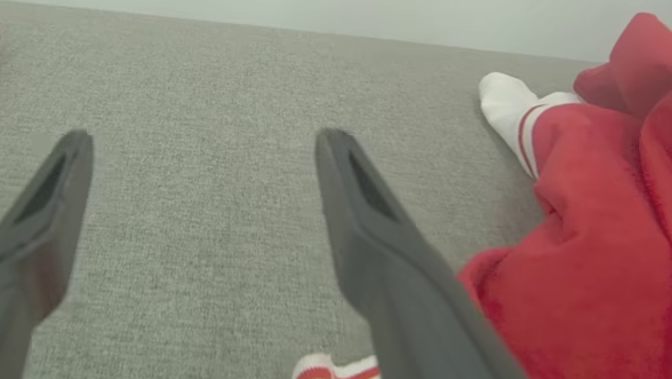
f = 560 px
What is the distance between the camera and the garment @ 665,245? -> About 25.2 centimetres from the camera.
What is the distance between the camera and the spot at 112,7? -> About 57.8 centimetres from the camera.
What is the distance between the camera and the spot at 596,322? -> About 22.7 centimetres from the camera.
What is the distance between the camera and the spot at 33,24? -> About 37.6 centimetres from the camera.
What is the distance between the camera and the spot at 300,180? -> About 27.9 centimetres from the camera.
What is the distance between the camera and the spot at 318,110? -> About 33.4 centimetres from the camera.
